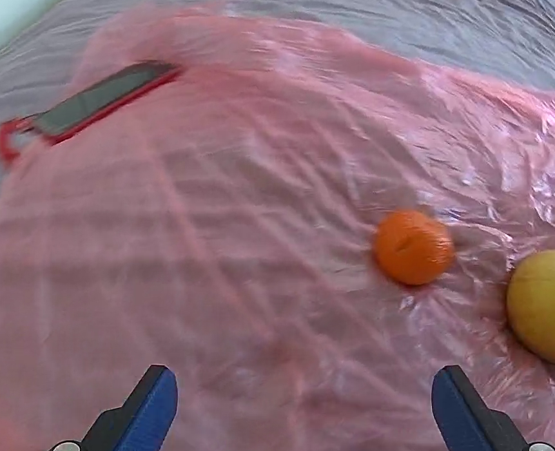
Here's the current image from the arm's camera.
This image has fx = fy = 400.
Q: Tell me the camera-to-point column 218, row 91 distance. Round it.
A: around 33 centimeters
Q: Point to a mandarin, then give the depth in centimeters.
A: column 413, row 247, 21 centimeters
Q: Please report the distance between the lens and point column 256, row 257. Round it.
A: around 22 centimeters
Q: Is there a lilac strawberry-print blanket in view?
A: no
